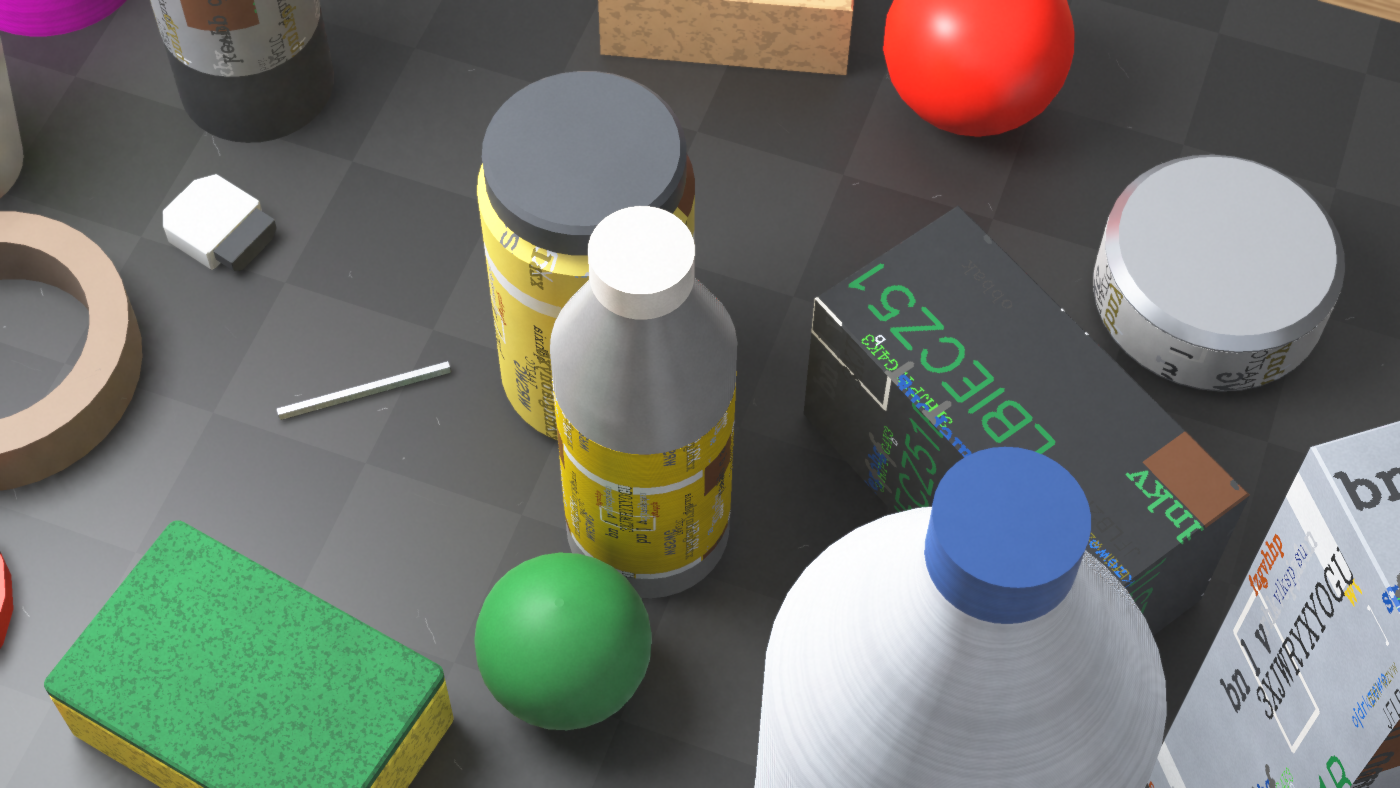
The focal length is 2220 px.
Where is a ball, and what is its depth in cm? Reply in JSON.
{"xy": [563, 641], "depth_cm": 68.4}
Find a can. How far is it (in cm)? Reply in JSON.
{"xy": [1218, 272], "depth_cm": 78.0}
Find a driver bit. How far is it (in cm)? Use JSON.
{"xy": [363, 390], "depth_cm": 78.8}
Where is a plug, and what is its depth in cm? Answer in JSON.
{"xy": [218, 224], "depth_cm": 81.5}
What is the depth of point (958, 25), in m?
0.803
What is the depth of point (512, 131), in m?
0.686
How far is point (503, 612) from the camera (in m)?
0.693
